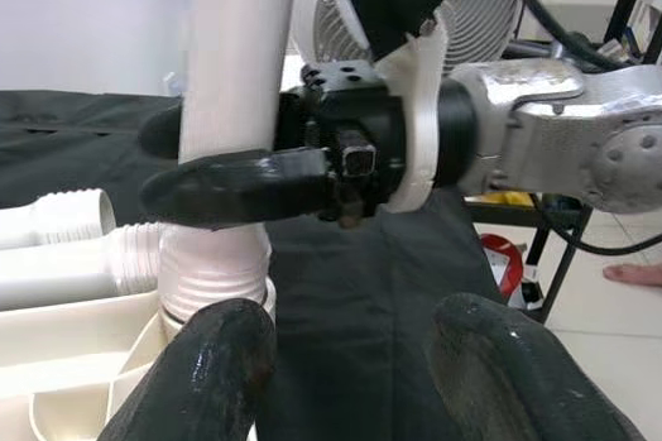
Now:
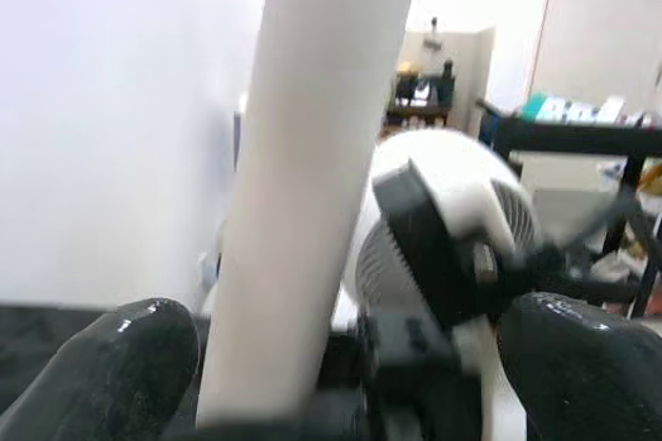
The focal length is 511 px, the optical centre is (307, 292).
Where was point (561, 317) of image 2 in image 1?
on the gripper
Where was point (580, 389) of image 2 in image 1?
on the gripper
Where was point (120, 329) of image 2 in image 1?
on the gripper
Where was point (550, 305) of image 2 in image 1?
on the gripper
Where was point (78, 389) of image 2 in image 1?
on the gripper
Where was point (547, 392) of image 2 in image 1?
on the gripper
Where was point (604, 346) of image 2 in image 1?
on the gripper
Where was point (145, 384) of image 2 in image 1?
on the gripper
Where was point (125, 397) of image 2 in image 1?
on the gripper
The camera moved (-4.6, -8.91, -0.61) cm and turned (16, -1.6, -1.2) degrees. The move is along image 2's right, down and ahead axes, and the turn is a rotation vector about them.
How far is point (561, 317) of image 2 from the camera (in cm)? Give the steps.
Match in image 1: it moves with the camera, so can't triangulate
Estimated depth: about 8.3 cm
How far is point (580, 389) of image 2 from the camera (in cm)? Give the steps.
Match in image 1: it moves with the camera, so can't triangulate
Estimated depth: about 7.7 cm
